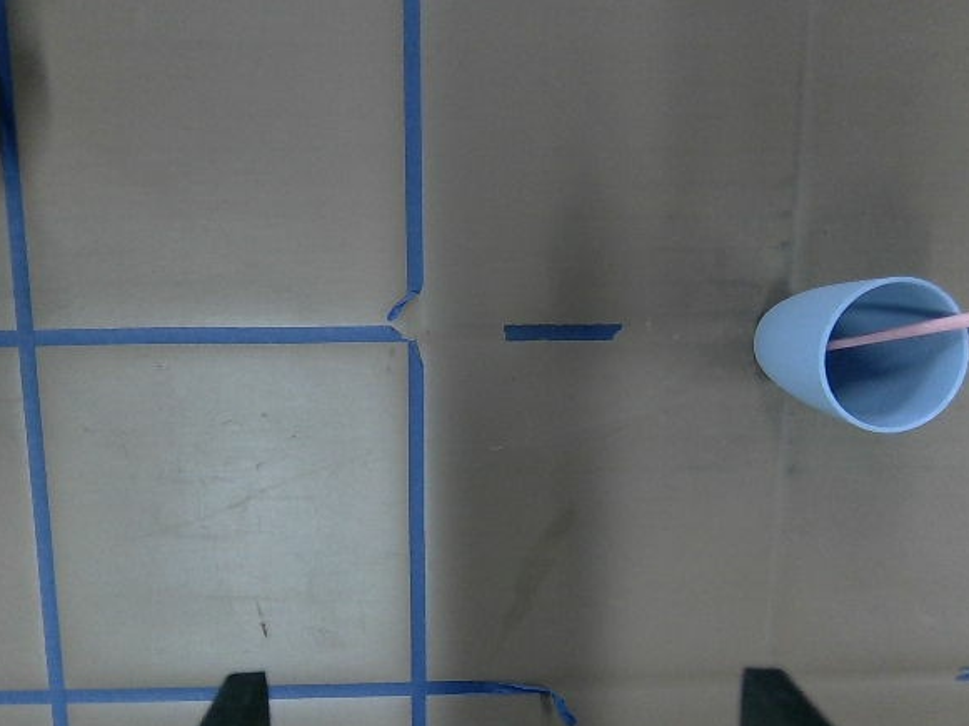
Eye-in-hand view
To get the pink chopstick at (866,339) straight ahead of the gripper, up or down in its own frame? up
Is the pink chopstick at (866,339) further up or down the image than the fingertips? up
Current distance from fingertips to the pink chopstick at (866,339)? approx. 14.4 inches
